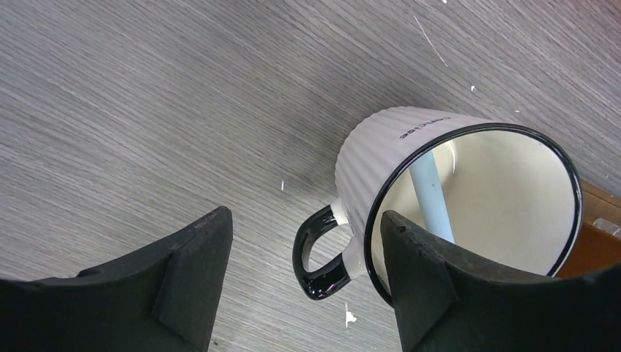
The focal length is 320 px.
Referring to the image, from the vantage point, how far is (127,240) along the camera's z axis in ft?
0.704

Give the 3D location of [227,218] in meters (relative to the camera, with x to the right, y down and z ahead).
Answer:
(-0.037, 0.018, 0.143)

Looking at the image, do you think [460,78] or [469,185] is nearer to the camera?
[469,185]

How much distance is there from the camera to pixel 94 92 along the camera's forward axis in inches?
7.29

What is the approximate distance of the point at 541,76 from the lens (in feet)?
0.667

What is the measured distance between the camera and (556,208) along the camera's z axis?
0.427 feet

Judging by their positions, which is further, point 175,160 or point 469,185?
point 175,160

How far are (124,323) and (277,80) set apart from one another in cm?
15.6

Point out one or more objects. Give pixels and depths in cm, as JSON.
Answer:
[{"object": "pale toothbrush", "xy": [433, 199], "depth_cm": 15.1}, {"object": "white mug", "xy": [381, 147], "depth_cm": 13.8}]

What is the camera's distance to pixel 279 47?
186mm

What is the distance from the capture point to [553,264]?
130 millimetres

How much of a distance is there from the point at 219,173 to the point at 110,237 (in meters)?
0.089

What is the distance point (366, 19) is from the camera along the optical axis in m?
0.185

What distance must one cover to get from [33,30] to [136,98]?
2.43 inches

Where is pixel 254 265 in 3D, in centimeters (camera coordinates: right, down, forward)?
(-4.0, 6.3, 22.8)

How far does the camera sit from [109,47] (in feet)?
0.587

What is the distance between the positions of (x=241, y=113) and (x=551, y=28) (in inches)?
7.88

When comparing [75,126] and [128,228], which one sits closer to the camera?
[75,126]
